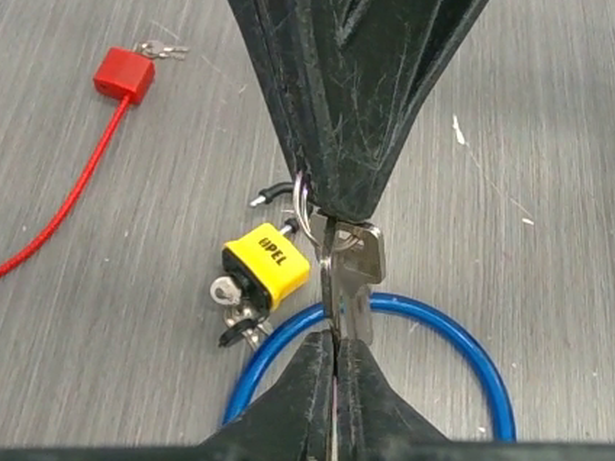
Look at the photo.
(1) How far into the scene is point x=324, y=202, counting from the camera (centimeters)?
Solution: 12.8 centimeters
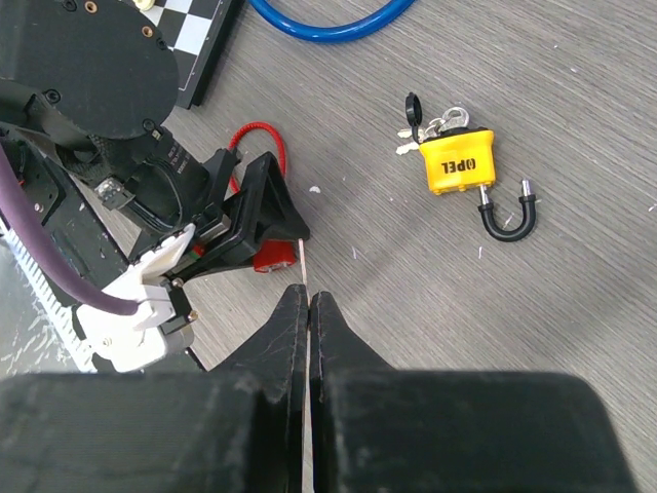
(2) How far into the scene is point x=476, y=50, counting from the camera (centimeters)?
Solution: 33.0 centimeters
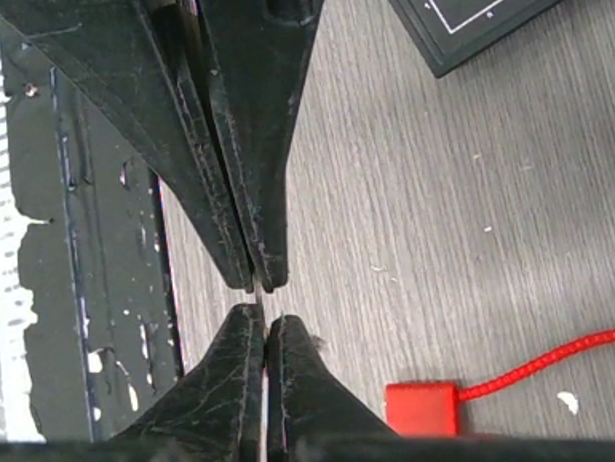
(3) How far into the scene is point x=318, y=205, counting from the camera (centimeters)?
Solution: 35.6 centimeters
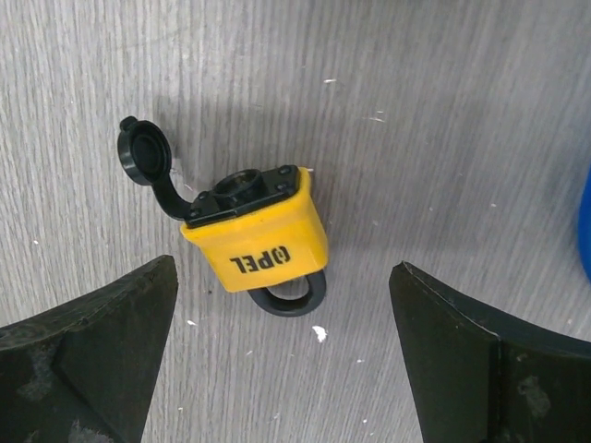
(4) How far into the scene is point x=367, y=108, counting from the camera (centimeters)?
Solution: 15.1 centimeters
